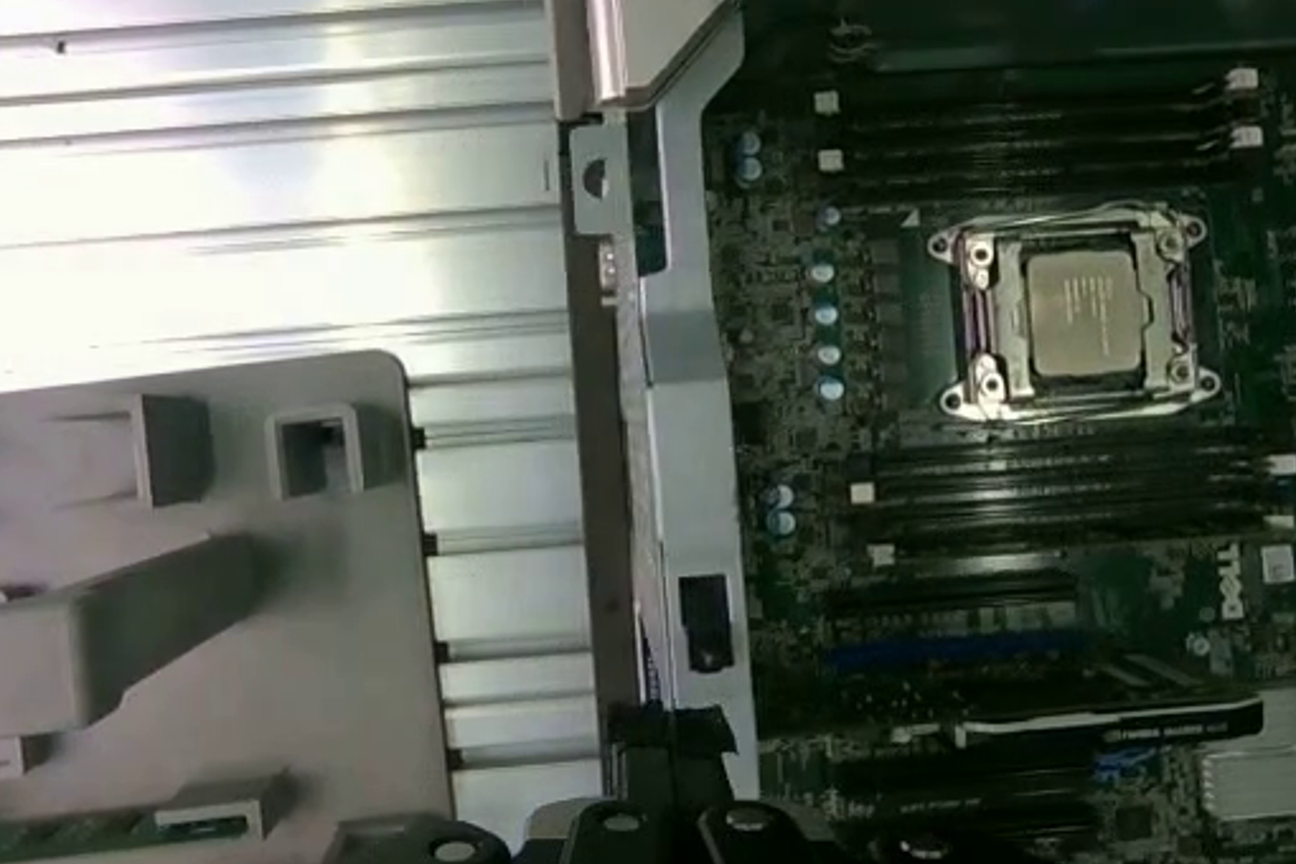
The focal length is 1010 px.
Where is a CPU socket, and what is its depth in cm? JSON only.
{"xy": [1078, 301], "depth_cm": 35.4}
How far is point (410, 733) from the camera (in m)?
0.363
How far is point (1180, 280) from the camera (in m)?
0.357
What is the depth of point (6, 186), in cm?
37.4
